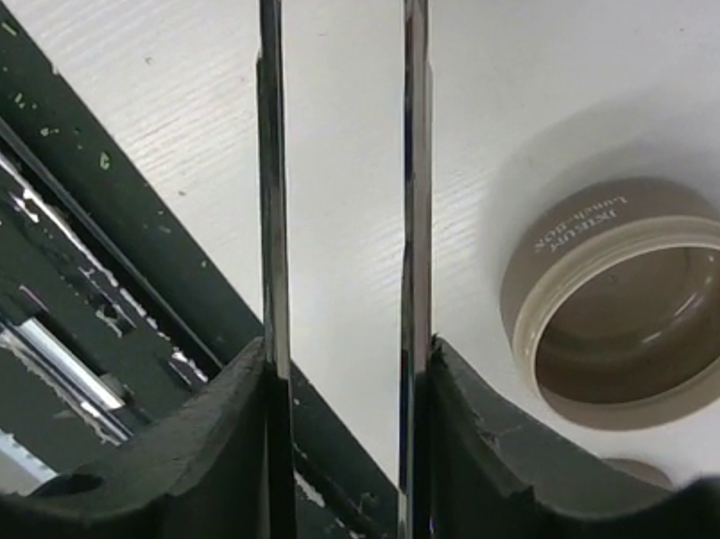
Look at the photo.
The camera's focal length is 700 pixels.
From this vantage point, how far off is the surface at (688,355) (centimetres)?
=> 35.0 centimeters
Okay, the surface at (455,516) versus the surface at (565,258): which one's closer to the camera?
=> the surface at (455,516)
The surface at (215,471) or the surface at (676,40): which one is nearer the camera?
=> the surface at (215,471)
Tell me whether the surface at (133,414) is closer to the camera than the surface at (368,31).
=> no
